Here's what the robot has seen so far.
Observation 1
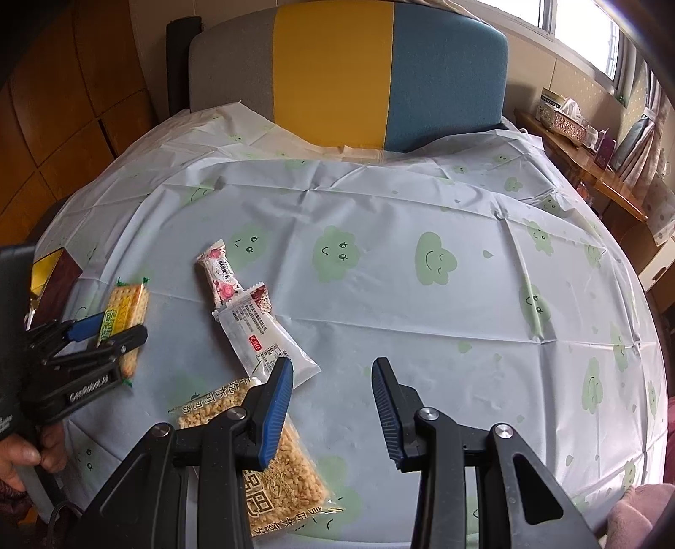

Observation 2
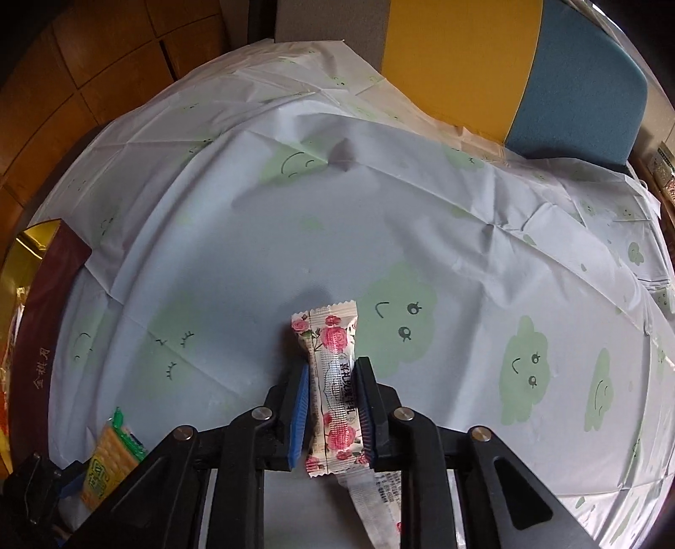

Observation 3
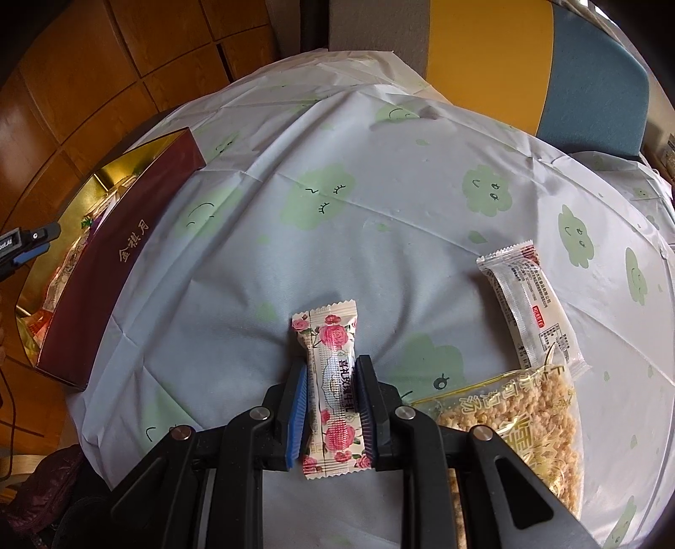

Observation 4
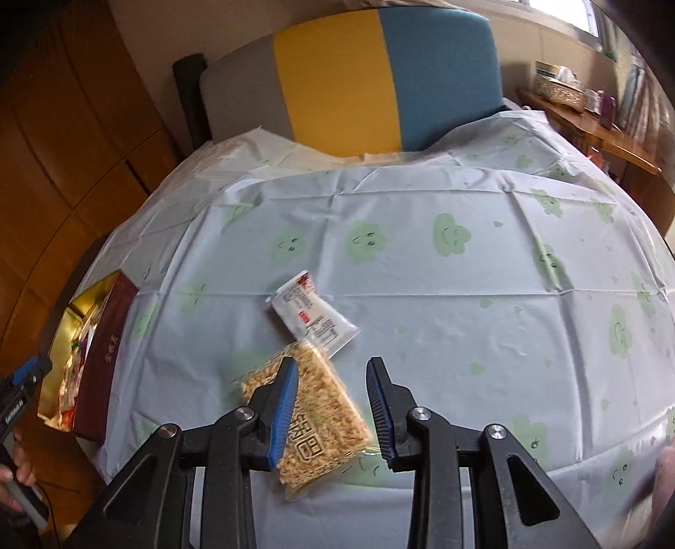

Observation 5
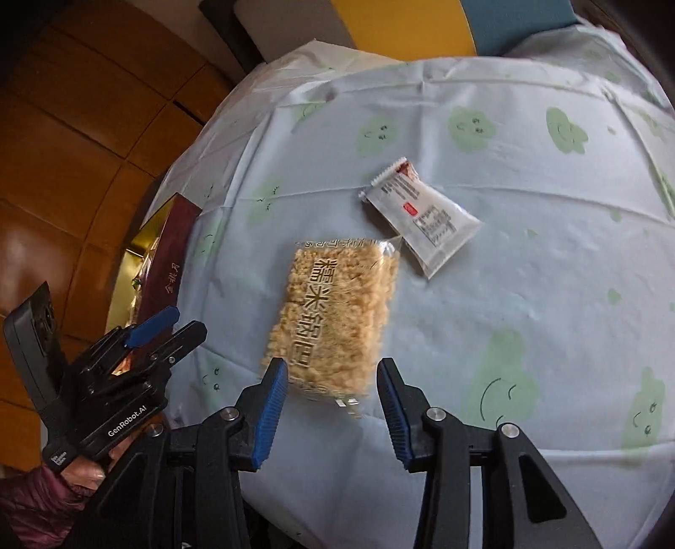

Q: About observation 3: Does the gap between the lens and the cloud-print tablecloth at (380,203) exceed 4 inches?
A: Yes.
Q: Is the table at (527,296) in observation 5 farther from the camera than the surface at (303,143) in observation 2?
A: No.
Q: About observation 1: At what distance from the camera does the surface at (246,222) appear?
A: 10.7 inches.
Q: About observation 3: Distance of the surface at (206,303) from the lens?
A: 5.8 inches.
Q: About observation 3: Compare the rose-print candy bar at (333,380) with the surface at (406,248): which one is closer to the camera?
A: The rose-print candy bar at (333,380).
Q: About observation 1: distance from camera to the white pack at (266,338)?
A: 7.4 inches.
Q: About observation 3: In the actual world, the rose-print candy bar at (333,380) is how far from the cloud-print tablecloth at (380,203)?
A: 4.8 inches.
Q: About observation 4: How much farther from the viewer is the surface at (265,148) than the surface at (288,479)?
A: 21.8 inches.
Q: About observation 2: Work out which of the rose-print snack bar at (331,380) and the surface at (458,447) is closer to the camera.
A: The surface at (458,447).
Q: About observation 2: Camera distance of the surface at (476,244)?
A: 6.0 inches.
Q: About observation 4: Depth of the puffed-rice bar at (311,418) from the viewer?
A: 6.6 inches.
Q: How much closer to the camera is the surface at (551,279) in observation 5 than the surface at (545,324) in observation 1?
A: 3.2 inches.
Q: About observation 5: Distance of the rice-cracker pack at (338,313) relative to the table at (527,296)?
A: 4.6 inches.
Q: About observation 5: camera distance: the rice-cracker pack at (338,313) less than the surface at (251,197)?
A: Yes.
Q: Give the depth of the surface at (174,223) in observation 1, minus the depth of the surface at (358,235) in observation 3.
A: 4.6 inches.
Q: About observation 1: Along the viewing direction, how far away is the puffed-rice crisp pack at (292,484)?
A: 4.9 inches.
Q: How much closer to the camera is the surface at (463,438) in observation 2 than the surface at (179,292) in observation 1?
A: 6.1 inches.
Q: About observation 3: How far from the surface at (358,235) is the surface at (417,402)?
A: 4.0 inches.
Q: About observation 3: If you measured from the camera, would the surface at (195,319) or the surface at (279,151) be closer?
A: The surface at (195,319).
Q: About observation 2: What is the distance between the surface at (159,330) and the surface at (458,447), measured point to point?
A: 6.4 inches.
